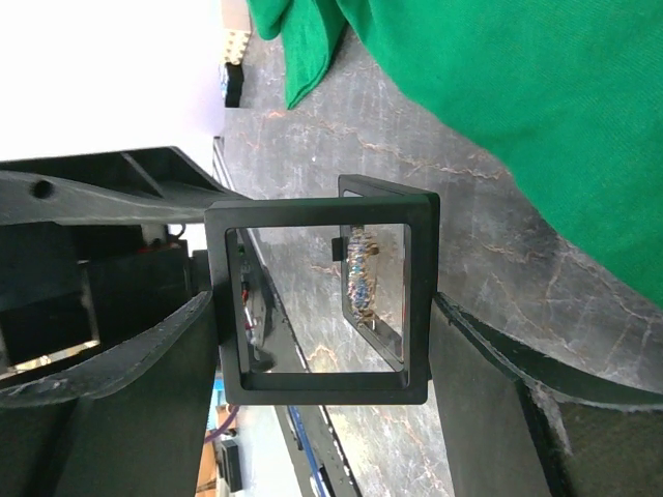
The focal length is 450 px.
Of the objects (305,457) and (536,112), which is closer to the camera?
(536,112)

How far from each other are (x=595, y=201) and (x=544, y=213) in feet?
0.056

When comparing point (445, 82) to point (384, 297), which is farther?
point (445, 82)

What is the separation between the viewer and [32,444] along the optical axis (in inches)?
2.04

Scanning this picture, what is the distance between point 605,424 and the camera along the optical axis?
51 mm

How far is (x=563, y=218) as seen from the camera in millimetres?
129

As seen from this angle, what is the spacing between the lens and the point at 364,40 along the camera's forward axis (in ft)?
0.735

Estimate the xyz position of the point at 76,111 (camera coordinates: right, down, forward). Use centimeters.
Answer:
(-37.2, -20.0, 64.6)

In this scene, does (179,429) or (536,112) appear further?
(536,112)

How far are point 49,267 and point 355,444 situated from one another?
0.207 metres

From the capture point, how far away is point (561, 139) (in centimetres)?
12.8

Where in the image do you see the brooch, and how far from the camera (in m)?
(364, 278), 0.155 m

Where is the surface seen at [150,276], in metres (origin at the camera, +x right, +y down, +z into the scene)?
(-0.092, 0.015, 0.227)

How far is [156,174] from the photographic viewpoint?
0.209 m

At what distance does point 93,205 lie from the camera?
6.67 inches

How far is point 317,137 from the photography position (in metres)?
0.316

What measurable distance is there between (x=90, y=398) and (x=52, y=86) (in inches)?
27.58

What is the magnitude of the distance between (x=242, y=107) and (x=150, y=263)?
1.161 feet
